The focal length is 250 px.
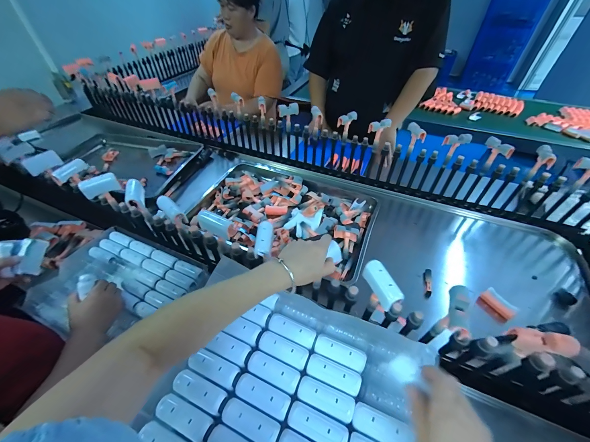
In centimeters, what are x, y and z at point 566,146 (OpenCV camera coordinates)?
(160.4, -43.6, 149.7)

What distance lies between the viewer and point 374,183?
101.4cm

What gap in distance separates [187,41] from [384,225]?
6.289 ft

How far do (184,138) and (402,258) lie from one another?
1.197 m

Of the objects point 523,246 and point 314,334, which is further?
point 523,246

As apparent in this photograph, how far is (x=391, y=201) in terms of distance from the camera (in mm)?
1047

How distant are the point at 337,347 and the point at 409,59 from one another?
3.594ft

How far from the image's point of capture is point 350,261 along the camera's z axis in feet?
2.406

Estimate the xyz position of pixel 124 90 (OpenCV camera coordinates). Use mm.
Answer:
(-829, -633, 1229)

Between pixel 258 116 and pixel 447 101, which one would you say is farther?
pixel 447 101

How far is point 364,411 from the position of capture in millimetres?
324

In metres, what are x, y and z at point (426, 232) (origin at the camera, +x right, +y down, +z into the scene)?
(0.532, 0.045, 1.024)

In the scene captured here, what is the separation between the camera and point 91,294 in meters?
0.516

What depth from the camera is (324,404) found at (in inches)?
13.08

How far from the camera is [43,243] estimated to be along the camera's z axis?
54.2 centimetres

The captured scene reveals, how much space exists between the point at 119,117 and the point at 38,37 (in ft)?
1.438

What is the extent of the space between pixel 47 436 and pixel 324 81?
4.469 ft

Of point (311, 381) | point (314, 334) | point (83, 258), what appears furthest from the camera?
point (83, 258)

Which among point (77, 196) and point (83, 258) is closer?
point (83, 258)

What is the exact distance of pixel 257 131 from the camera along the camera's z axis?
3.500ft

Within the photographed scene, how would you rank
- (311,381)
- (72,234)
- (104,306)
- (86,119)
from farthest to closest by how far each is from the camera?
(86,119), (72,234), (104,306), (311,381)

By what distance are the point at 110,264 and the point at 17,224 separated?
43.0 cm

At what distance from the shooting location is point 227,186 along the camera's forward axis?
94.4 centimetres
